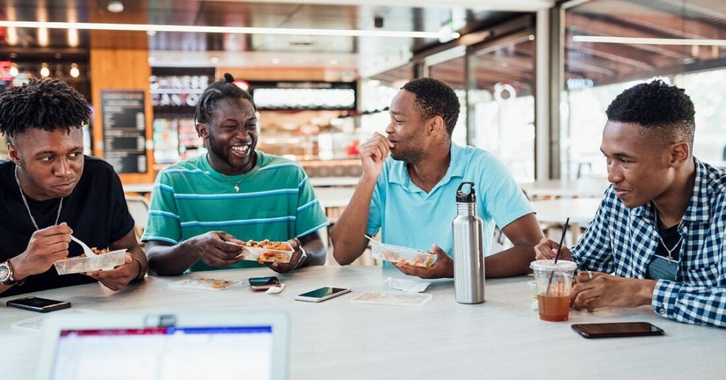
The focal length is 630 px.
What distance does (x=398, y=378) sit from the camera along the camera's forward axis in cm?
108

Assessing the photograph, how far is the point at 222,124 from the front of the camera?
7.67ft

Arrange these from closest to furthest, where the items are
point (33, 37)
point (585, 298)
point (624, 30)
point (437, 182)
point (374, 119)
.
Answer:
point (585, 298) → point (437, 182) → point (624, 30) → point (33, 37) → point (374, 119)

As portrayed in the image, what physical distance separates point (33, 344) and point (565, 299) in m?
1.14

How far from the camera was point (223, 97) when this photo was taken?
238 centimetres

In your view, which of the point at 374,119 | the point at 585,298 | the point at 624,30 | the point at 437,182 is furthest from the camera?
the point at 374,119

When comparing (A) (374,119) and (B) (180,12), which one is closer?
(B) (180,12)

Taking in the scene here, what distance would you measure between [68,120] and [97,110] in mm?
7577

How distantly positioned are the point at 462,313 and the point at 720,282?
1.94 feet

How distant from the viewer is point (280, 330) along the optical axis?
85 centimetres

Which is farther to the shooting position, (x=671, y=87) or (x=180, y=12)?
(x=180, y=12)

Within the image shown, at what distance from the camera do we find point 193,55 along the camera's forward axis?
33.1 ft

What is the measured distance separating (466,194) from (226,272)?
91 centimetres

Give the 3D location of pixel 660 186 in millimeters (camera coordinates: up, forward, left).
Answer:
(9, 1506, -711)

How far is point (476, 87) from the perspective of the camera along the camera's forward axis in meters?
8.65

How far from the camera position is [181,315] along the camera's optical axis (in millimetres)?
848

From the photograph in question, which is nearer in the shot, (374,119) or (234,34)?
(234,34)

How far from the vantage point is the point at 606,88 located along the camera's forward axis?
252 inches

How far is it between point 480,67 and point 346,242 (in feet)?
22.3

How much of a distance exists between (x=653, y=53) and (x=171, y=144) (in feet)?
26.7

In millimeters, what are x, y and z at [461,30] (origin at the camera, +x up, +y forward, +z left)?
(2064, 8156, -1269)

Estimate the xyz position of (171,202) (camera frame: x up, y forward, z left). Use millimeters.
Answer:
(-47, 2293, 696)

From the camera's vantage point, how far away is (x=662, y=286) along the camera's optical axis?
141cm
